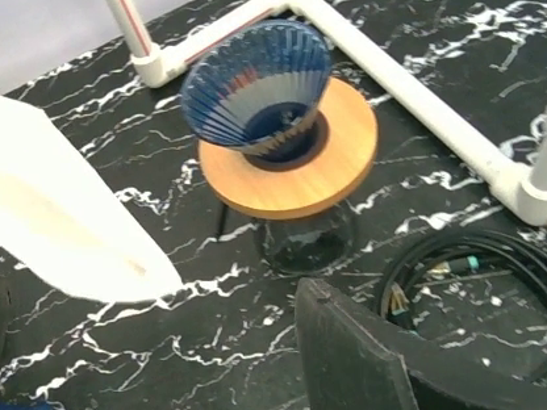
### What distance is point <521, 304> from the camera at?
about 0.457 m

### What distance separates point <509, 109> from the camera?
about 0.555 m

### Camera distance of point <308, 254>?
about 0.506 m

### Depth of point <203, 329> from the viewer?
about 0.484 m

